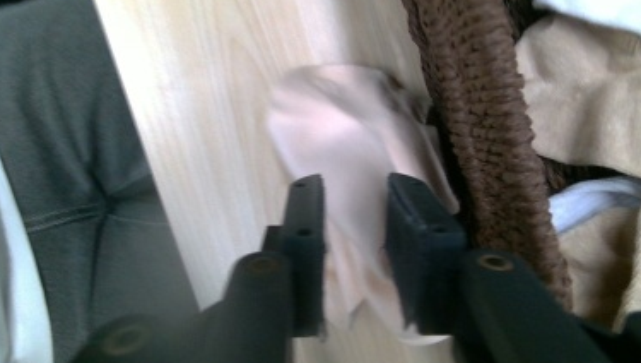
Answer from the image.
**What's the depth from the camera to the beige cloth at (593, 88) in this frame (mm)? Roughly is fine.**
167 millimetres

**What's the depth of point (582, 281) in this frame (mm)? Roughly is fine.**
166 millimetres

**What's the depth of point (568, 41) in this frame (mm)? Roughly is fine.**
164 millimetres

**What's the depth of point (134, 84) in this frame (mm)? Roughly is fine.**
210 millimetres

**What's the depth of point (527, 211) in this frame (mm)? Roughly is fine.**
85 millimetres

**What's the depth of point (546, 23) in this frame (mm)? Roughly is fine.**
168 millimetres

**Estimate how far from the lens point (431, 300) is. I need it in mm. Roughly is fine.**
78 millimetres

